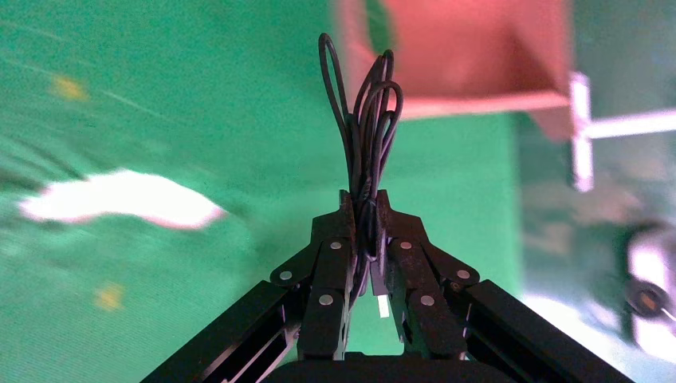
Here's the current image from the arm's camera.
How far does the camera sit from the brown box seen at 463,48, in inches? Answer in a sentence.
The z-distance from the camera to the brown box seen at 463,48 is 11.6 inches.
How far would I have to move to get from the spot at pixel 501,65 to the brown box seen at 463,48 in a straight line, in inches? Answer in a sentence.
As the crow flies, the spot at pixel 501,65 to the brown box seen at 463,48 is 1.7 inches.
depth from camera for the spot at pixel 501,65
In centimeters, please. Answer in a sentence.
The range from the camera to the spot at pixel 501,65 is 31.0 centimeters.
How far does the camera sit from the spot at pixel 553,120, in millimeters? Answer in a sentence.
The camera is separated from the spot at pixel 553,120 by 343 millimeters.
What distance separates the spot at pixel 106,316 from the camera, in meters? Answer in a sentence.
Looking through the camera, the spot at pixel 106,316 is about 0.204 meters away.
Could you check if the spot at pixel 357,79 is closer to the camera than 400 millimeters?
yes
